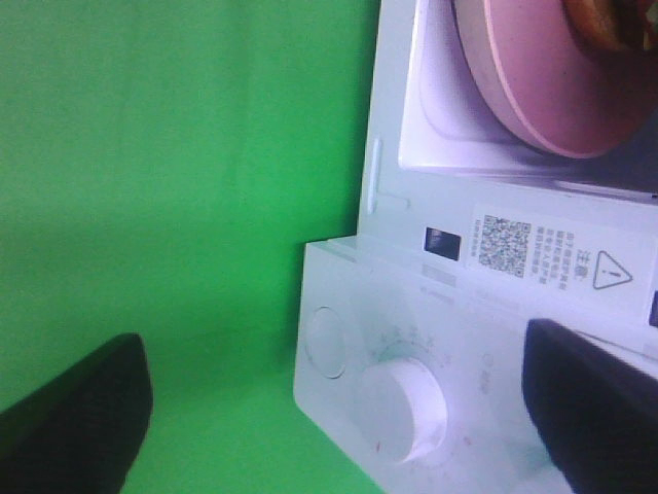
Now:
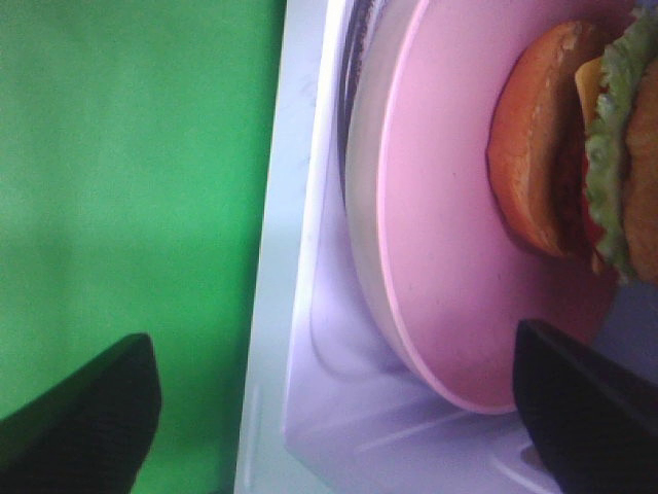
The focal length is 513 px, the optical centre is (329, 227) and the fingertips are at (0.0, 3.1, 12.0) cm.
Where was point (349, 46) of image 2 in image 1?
out of view
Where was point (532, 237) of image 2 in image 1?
[594, 26]
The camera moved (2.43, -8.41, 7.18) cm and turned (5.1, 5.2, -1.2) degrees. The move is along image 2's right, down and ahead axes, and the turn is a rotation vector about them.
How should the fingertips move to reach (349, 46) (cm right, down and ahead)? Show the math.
Same point in image 1: out of view, so can't triangulate
Depth ≈ 17.7 cm
Right of the camera = (x − centre x) × depth / focal length = (349 − 329) × 17.7 / 513 = 0.7 cm
Down from the camera = (y − centre y) × depth / focal length = (46 − 227) × 17.7 / 513 = -6.2 cm
From the fingertips = (right, down, depth) − fingertips = (0.7, -6.2, 17.7) − (0.0, 3.1, 12.0) = (0.7, -9.3, 5.7) cm
Between the fingers? no
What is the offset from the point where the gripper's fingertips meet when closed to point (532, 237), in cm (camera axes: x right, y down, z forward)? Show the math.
Same point in image 1: (594, 26)
Lens distortion: small
With the camera's turn undone = (594, 26) rotated by (-5.1, -5.2, 1.2) degrees = (534, 89)
Disparity in y = 89 − 237 = -148 px
Pixels from centre = 89 − 227 = -138 px
Depth = (focal length × move down − pixels from centre × move ahead) / disparity = (513 × (-8.41) − (-138) × 7.18) / (-148) = (-4314.33 − (-990.84)) / (-148) = -3323.49 / (-148) = 22.5 cm
Right of the camera = (x − centre x) × depth / focal length = (532 − 329) × 22.5 / 513 = 8.9 cm
Down from the camera = (y − centre y) × depth / focal length = (237 − 227) × 22.5 / 513 = 0.4 cm
From the fingertips = (right, down, depth) − fingertips = (8.9, 0.4, 22.5) − (0.0, 3.1, 12.0) = (8.9, -2.7, 10.5) cm
Between the fingers? no
